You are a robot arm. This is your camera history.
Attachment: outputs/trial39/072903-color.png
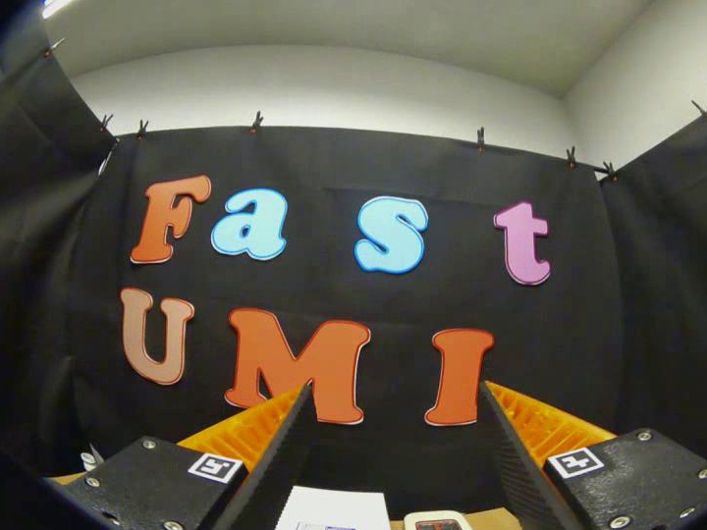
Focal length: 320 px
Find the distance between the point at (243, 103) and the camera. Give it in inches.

Depth: 83.2 inches.

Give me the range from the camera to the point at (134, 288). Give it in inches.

31.0 inches, roughly.

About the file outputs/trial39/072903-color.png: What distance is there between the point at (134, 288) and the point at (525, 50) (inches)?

Roughly 129.9 inches in a straight line.

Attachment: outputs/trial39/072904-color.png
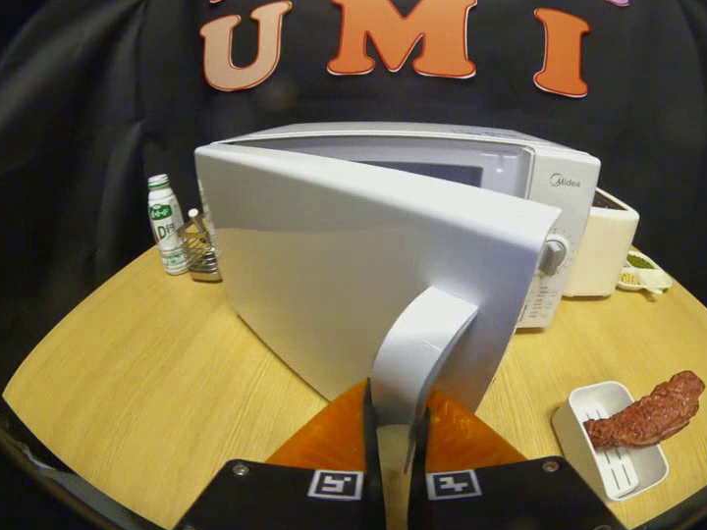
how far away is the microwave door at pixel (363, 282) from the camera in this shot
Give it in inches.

Close to 5.9 inches.

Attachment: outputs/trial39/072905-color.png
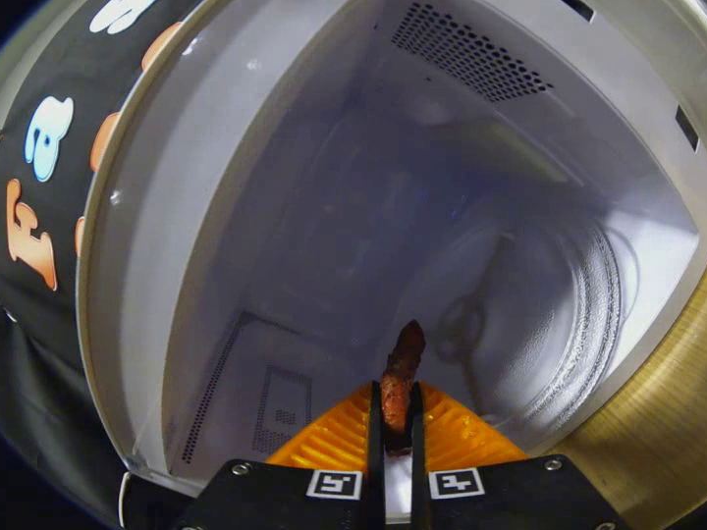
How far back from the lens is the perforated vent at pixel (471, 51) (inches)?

Approximately 3.3 inches.

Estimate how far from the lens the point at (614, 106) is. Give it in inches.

I'd say 2.6 inches.

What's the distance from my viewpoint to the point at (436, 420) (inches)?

Looks like 4.0 inches.

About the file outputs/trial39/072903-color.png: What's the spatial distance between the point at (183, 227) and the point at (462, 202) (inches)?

It's about 31.0 inches.

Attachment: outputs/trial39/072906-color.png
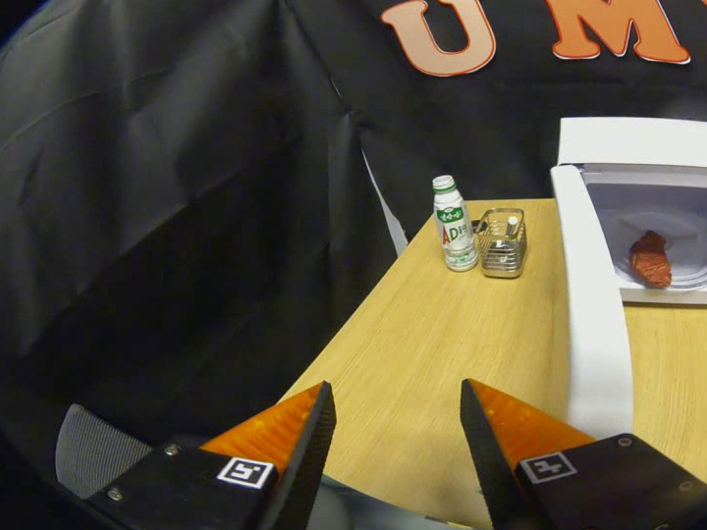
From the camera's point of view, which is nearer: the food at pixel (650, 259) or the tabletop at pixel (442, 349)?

Looks like the food.

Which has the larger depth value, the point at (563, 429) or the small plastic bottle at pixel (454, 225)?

The small plastic bottle at pixel (454, 225).

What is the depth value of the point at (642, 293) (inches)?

12.0 inches or so.

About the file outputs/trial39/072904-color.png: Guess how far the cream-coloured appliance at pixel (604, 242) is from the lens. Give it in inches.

Depth: 13.4 inches.

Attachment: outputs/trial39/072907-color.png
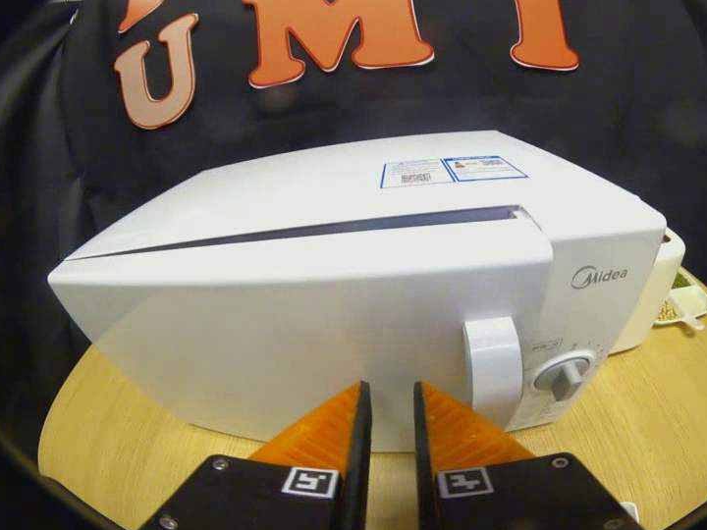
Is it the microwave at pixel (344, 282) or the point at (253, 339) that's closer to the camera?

The microwave at pixel (344, 282) is the nearer one.

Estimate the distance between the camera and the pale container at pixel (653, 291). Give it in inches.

Looks like 8.4 inches.

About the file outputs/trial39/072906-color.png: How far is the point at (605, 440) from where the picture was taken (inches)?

Maybe 2.4 inches.

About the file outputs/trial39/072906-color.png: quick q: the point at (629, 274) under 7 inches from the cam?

no

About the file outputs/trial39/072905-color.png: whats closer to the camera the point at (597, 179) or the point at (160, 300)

The point at (160, 300) is nearer the lens.

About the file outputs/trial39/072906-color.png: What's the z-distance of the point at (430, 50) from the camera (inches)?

The point at (430, 50) sits about 24.8 inches away.

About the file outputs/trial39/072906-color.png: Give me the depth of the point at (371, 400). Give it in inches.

It's roughly 16.0 inches from the lens.

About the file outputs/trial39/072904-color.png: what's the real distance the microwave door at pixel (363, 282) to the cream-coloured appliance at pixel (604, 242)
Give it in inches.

Around 15.2 inches, point to point.

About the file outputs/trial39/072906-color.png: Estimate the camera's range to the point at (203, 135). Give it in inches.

Looks like 23.9 inches.

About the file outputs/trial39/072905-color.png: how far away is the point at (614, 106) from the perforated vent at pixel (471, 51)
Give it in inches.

That's roughly 2.1 inches.

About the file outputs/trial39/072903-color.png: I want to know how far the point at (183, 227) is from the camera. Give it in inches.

32.8 inches from the camera.

